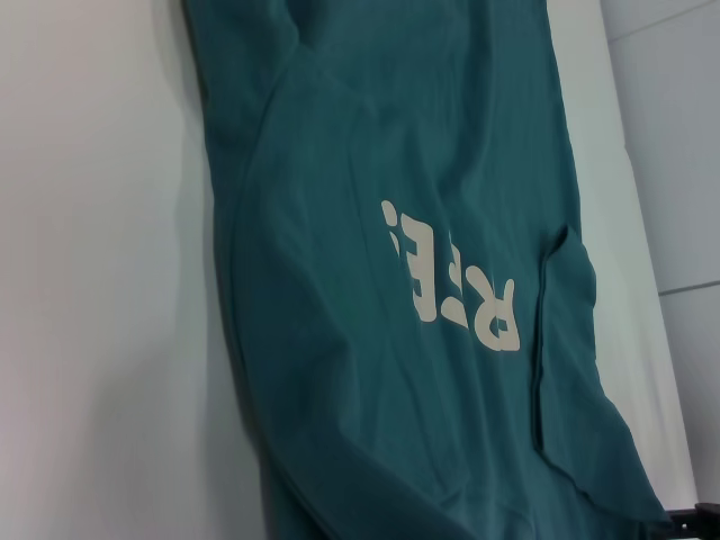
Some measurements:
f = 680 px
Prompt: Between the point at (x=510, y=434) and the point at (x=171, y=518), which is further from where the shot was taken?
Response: point at (x=510, y=434)

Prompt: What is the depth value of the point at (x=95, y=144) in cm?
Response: 21.6

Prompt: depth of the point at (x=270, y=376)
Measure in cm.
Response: 24.7

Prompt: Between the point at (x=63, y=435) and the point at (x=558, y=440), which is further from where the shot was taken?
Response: point at (x=558, y=440)

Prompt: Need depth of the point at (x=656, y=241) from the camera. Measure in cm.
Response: 92.9

